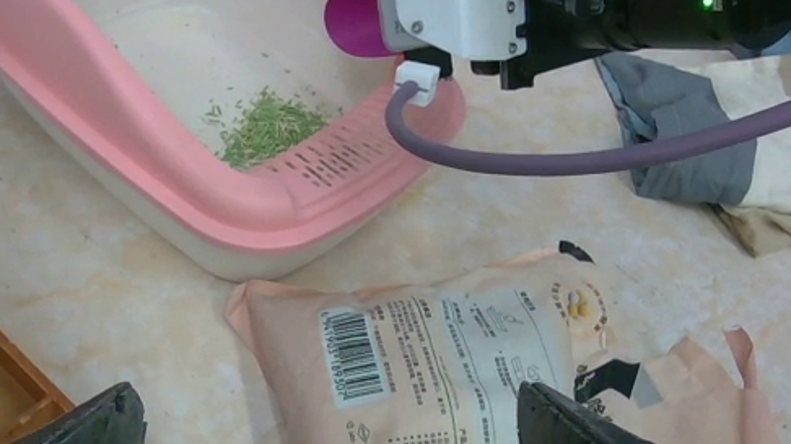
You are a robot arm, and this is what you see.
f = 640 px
Q1. To centre the salmon-pink plastic litter box at pixel (93, 108) in the next shot, should the wrist yaw right or left?
A1. Left

Q2. To put the salmon-pink plastic litter box at pixel (93, 108) at the image centre by turning the camera, should the camera turn left or right?
A2. Left

